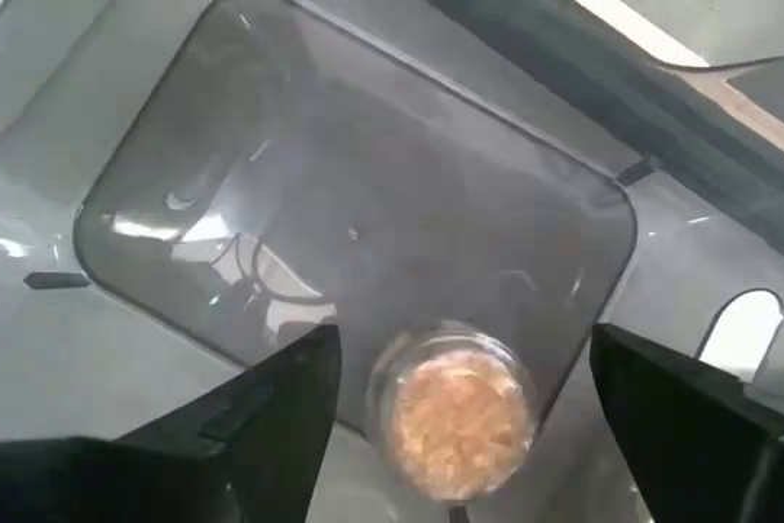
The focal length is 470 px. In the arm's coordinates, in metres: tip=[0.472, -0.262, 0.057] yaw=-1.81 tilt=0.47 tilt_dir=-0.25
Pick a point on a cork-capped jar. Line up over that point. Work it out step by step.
Cork-capped jar: pixel (452, 414)
Going straight down, the gripper lands at: (473, 343)
Gap right in the picture ≈ -0.005 m
Gap up in the picture ≈ -0.015 m
Picture right, in the arm's axes = (cos(yaw), sin(yaw)) = (cos(-1.81), sin(-1.81)) = (-0.237, -0.972)
Picture up, in the arm's axes = (-sin(yaw), cos(yaw)) = (0.972, -0.237)
Move = gap right × picture right + gap up × picture up = -0.005 × (-0.237, -0.972) + (-0.015) × (0.972, -0.237) = (-0.013, 0.008) m
Target = tip + move = (0.472, -0.262) + (-0.013, 0.008) = (0.459, -0.254) m
Distance to move = √((-0.013)² + 0.008²) = 0.015 m
Lined up before moving (within 0.02 m)? 0.015 < 0.02, so yes
